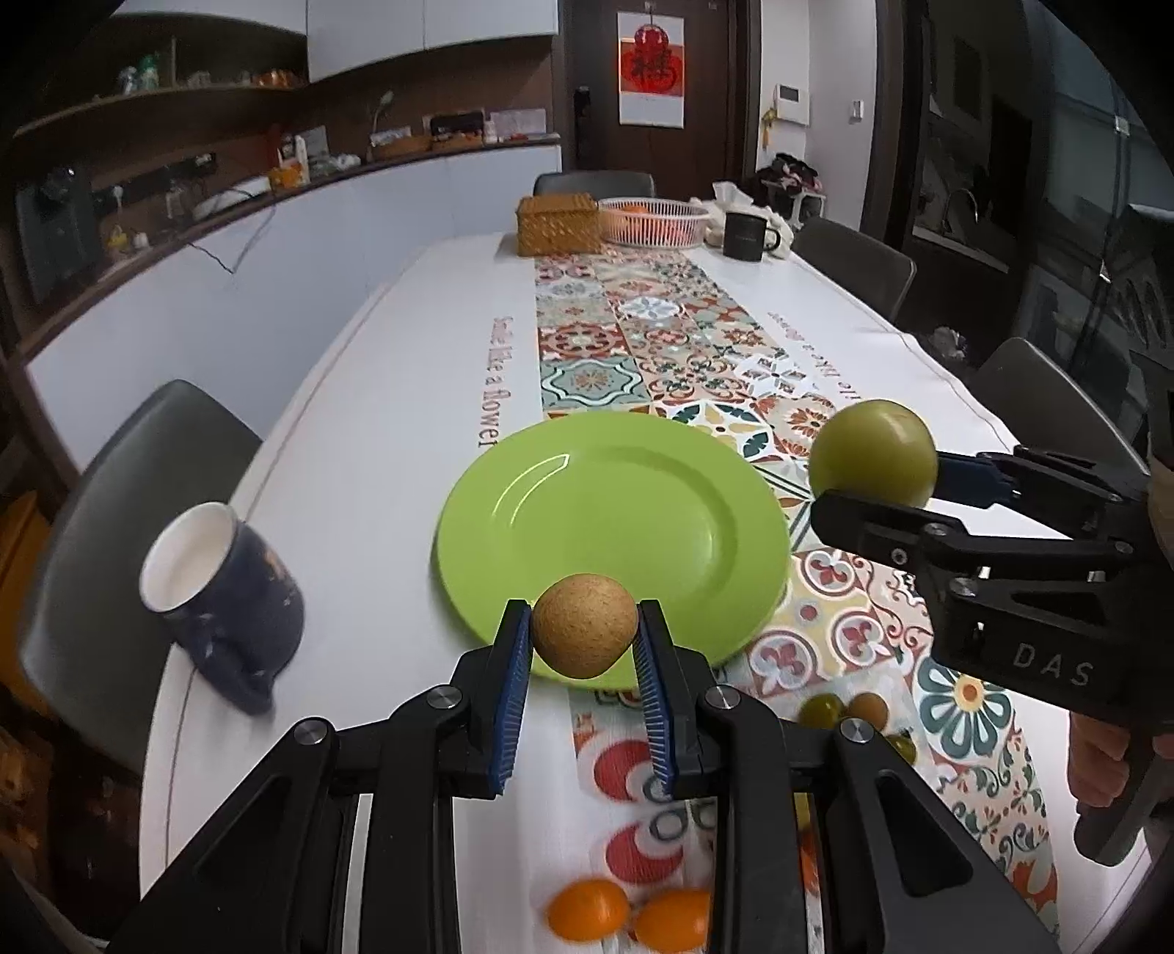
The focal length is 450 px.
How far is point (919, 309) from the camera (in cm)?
163.0
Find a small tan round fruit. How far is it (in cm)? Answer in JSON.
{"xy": [585, 621], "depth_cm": 10.2}
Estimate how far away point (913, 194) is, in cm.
116.0
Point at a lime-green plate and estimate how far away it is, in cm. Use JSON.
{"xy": [646, 501], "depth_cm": 30.7}
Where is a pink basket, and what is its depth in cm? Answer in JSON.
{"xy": [666, 223], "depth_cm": 75.6}
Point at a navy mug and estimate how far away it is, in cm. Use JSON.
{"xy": [230, 601], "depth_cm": 17.5}
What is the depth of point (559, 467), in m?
0.328
